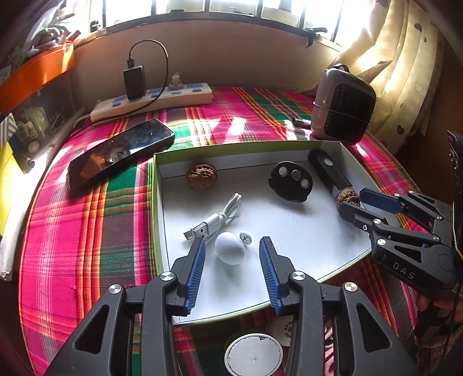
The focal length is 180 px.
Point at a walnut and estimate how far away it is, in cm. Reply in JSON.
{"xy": [202, 176], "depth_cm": 16.1}
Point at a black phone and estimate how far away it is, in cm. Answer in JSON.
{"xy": [119, 150], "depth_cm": 19.6}
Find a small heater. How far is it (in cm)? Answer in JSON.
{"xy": [343, 111], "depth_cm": 22.4}
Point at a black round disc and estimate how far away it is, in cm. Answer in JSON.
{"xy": [291, 181], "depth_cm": 17.4}
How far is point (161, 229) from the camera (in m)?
0.13
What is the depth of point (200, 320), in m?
0.08
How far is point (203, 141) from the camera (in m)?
0.23
